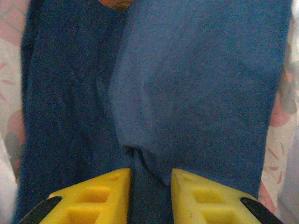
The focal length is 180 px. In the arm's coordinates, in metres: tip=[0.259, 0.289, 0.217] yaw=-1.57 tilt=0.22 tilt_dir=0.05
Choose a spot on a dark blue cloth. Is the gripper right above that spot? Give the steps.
Dark blue cloth: at (187, 83)
Where the gripper would land: (151, 176)
Error right in the picture ≈ 0.020 m
Error up in the picture ≈ 0.045 m
Picture right, in the arm's axes = (cos(yaw), sin(yaw)) = (cos(-1.57), sin(-1.57)) = (0.001, -1.000)
Picture up, in the arm's axes = (-sin(yaw), cos(yaw)) = (1.000, 0.001)
Move = error right · picture right + error up · picture up = 0.020 · (0.001, -1.000) + 0.045 · (1.000, 0.001) = (0.045, -0.020) m
New position = tip + move = (0.259, 0.289) + (0.045, -0.020) = (0.304, 0.269) m
Length of the move = √(0.045² + (-0.020)²) = 0.049 m
Lined up (within 0.02 m)? 0.049 ≥ 0.02, so no
